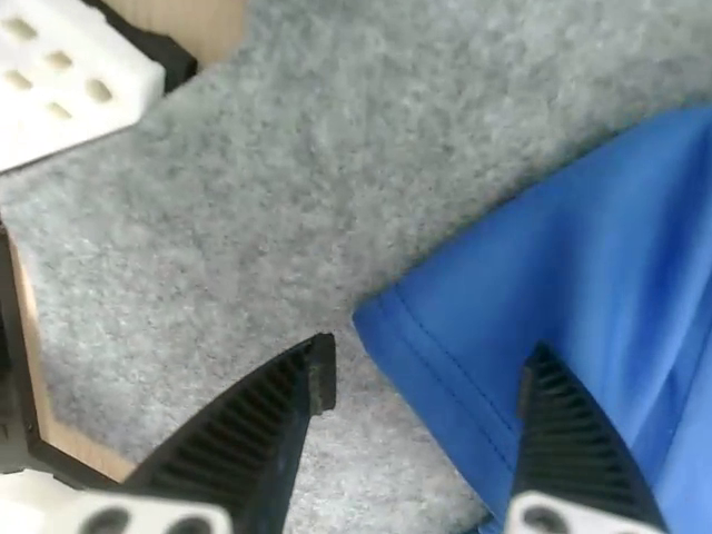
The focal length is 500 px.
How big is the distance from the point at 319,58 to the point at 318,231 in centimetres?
4.1

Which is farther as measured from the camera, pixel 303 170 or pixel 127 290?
pixel 127 290

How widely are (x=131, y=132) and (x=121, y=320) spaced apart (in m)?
0.059

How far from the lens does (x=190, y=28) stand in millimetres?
109

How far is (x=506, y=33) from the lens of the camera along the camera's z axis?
0.342 ft

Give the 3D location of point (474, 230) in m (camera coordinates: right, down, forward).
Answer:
(0.027, -0.009, 0.124)

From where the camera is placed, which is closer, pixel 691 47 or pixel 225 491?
pixel 225 491

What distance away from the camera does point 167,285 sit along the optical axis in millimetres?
140

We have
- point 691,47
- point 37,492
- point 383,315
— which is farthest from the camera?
point 37,492

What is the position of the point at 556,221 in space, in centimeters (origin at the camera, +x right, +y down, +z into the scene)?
(4.5, -1.1, 11.7)

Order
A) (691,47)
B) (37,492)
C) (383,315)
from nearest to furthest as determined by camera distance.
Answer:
(691,47) < (383,315) < (37,492)

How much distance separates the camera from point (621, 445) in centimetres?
8.9

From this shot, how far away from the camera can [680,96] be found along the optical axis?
0.108m

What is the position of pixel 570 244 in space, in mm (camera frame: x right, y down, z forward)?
(48, -5, 118)

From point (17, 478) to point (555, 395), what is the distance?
19.2 cm

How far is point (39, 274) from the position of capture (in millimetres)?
141

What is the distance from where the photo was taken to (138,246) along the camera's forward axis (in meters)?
0.134

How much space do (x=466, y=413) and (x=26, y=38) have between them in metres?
0.136

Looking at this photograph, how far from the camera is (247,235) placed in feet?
0.429

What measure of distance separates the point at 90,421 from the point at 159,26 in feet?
0.428

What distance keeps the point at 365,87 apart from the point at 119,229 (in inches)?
2.92

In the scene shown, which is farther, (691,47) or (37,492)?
(37,492)

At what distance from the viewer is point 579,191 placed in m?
0.114
